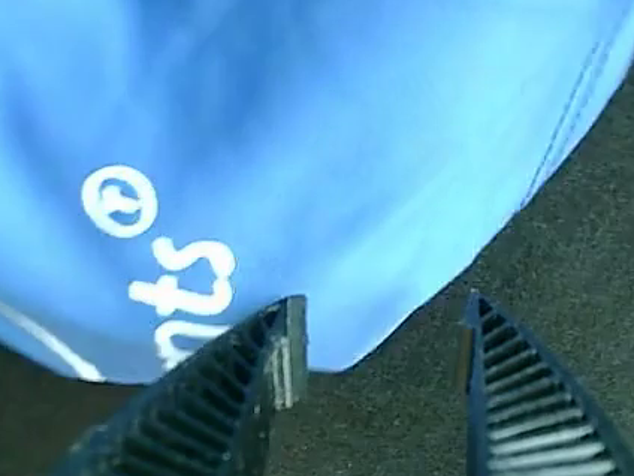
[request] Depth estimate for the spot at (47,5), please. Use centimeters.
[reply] 14 centimeters
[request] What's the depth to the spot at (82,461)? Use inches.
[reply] 3 inches
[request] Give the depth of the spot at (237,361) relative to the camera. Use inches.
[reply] 4 inches
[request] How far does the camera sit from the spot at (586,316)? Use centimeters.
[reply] 18 centimeters
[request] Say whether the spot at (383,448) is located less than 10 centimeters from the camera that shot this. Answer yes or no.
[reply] no
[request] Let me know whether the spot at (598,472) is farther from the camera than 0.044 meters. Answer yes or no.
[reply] yes
